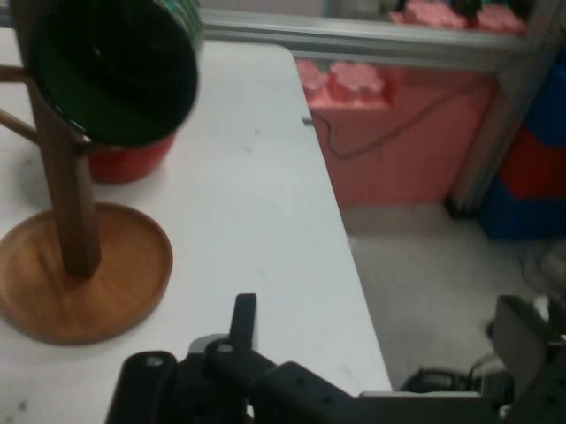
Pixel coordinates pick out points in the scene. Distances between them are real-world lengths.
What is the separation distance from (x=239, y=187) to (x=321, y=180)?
0.320 ft

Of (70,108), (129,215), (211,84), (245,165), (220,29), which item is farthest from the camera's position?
(220,29)

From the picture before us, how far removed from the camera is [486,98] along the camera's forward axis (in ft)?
4.240

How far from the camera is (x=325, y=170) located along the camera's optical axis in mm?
630

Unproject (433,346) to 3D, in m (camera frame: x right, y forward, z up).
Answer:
(0.314, 1.126, -0.284)

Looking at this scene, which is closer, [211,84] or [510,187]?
[211,84]

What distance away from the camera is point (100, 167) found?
542 millimetres

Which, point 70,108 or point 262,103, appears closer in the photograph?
point 70,108

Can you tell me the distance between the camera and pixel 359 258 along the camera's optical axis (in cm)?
128.9

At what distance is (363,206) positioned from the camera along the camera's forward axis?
145.4 cm

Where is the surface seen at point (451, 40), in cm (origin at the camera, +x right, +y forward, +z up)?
(34.7, 111.5, 35.5)

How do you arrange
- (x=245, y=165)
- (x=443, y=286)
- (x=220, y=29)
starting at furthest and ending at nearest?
(x=443, y=286) > (x=220, y=29) > (x=245, y=165)

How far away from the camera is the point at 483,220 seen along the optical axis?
4.833 feet

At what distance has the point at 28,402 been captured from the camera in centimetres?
37.7

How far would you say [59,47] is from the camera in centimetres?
32.0

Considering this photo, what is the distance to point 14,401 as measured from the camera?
377mm

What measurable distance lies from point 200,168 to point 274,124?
135 millimetres

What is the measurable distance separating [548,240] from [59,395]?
4.550 ft

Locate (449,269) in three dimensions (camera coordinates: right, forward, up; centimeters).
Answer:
(40.3, 130.4, -14.2)

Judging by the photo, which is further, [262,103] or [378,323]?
[378,323]

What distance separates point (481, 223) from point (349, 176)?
15.87 inches

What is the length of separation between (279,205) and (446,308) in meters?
0.772

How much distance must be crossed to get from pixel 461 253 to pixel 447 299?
0.587 ft
